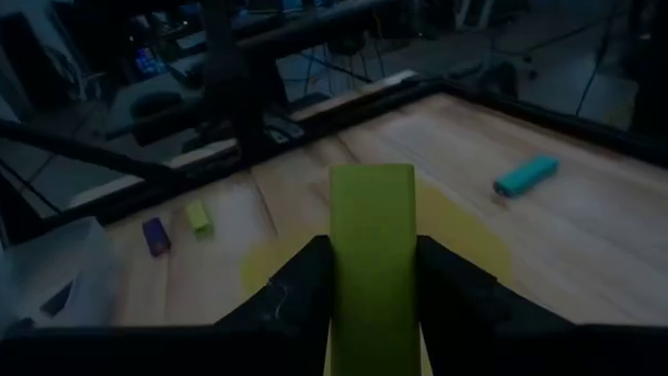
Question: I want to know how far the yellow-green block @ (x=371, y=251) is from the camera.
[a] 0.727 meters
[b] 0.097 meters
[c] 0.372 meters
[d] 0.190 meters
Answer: b

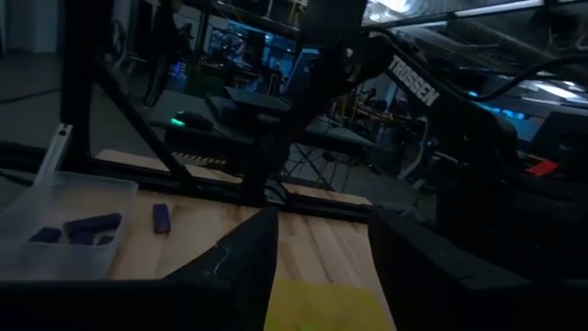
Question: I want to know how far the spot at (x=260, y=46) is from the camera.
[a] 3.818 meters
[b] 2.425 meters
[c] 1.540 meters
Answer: a

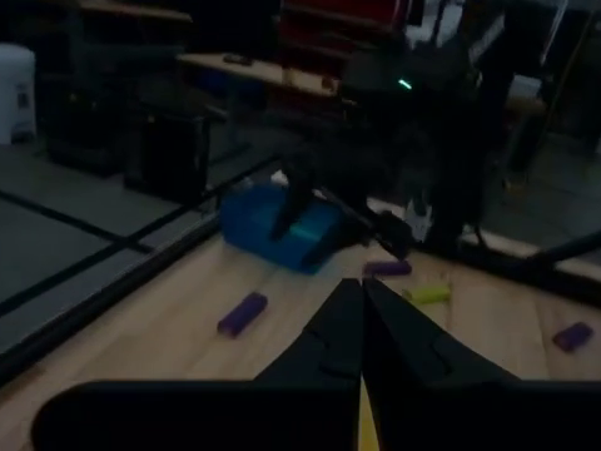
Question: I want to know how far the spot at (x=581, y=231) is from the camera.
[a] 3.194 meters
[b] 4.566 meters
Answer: a

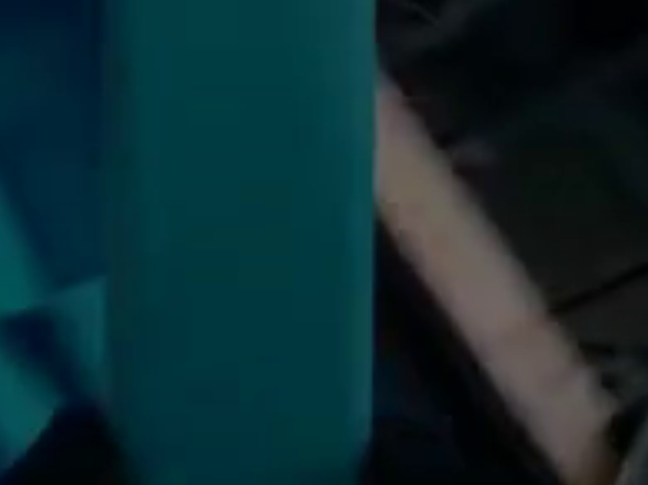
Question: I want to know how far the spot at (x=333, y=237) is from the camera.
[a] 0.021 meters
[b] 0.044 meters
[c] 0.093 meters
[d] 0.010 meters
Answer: c

